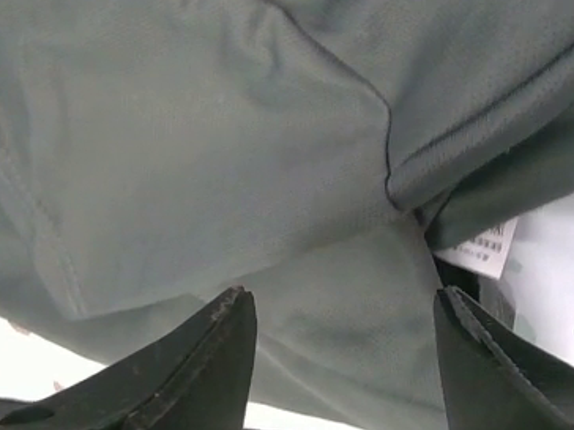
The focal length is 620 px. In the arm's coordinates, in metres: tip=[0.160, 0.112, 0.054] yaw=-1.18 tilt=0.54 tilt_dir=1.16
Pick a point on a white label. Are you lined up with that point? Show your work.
White label: at (481, 254)
Going straight down, the gripper lands at: (386, 240)
Error right in the picture ~ 0.025 m
Error up in the picture ~ -0.005 m
Picture right, in the arm's axes = (cos(yaw), sin(yaw)) = (cos(-1.18), sin(-1.18)) = (0.381, -0.925)
Picture up, in the arm's axes = (-sin(yaw), cos(yaw)) = (0.925, 0.381)
Move = error right * picture right + error up * picture up = 0.025 * (0.381, -0.925) + (-0.005) * (0.925, 0.381) = (0.005, -0.025) m
Target = tip + move = (0.160, 0.112) + (0.005, -0.025) = (0.165, 0.087) m
Length of the move = sqrt(0.005**2 + (-0.025)**2) = 0.025 m
Lined up (within 0.02 m)? 0.025 >= 0.02, so no
